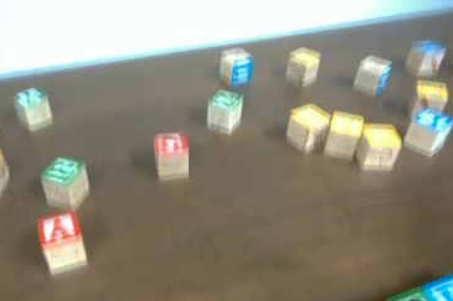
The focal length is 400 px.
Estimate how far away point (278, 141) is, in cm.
44.5
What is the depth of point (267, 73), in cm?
56.9
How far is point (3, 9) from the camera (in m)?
0.519
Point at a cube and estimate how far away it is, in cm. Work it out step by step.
Position in the image: (58, 227)
Edge pixels: (55, 214), (67, 268)
Size in pixels = sqrt((67 - 55)^2 + (268 - 214)^2) = 55 px
True size ≈ 4.4 cm
Distance = focal length * true size / size in pixels = 400 * 4.4 / 55 = 32.0 cm
